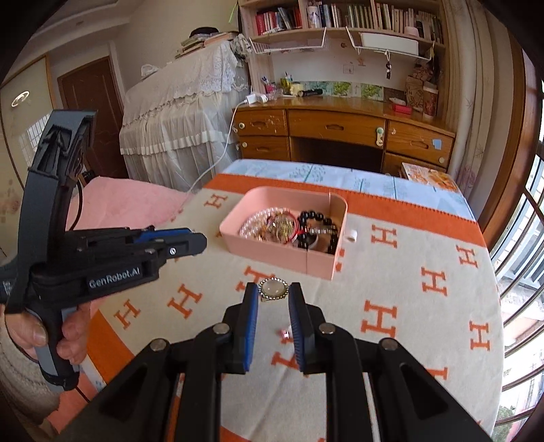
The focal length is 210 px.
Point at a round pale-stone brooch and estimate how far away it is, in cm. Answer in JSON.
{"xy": [273, 289], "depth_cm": 12.8}
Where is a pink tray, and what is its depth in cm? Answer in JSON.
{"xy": [272, 252], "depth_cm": 27.8}
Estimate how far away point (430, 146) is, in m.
0.668
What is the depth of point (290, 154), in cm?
109.4
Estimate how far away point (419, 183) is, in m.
0.411
